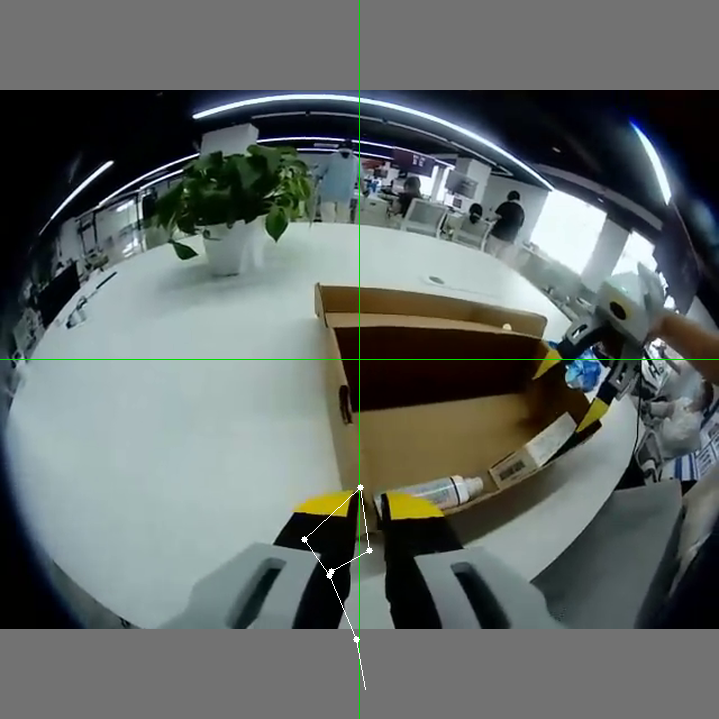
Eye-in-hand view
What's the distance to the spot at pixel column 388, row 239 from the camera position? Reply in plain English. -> The z-distance from the camera to the spot at pixel column 388, row 239 is 74.5 cm.
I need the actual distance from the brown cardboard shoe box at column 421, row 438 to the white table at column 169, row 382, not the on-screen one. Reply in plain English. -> The direct distance between the brown cardboard shoe box at column 421, row 438 and the white table at column 169, row 382 works out to 31.4 cm.
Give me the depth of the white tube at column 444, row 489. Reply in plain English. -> The picture puts the white tube at column 444, row 489 at a depth of 17.3 cm.
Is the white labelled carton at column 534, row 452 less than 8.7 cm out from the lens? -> no
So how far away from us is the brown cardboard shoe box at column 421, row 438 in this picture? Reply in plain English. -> The distance between the lens and the brown cardboard shoe box at column 421, row 438 is 23.5 cm.
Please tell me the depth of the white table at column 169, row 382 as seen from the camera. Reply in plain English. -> The white table at column 169, row 382 has a depth from the camera of 21.9 cm.
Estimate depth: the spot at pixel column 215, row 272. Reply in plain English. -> In this image, the depth of the spot at pixel column 215, row 272 is roughly 40.2 cm.
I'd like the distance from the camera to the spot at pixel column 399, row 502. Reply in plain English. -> Along the camera's viewing axis, the spot at pixel column 399, row 502 is 9.5 cm out.
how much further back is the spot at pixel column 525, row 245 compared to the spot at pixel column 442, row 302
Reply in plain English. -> The spot at pixel column 525, row 245 is more remote from the camera than the spot at pixel column 442, row 302 by 294.8 cm.
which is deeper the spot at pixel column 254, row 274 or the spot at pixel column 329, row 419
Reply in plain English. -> Looking at the spot at pixel column 254, row 274 and the spot at pixel column 329, row 419, the one further back is the spot at pixel column 254, row 274.
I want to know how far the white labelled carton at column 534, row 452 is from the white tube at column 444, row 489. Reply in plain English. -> The straight-line distance between the white labelled carton at column 534, row 452 and the white tube at column 444, row 489 is 9.1 cm.
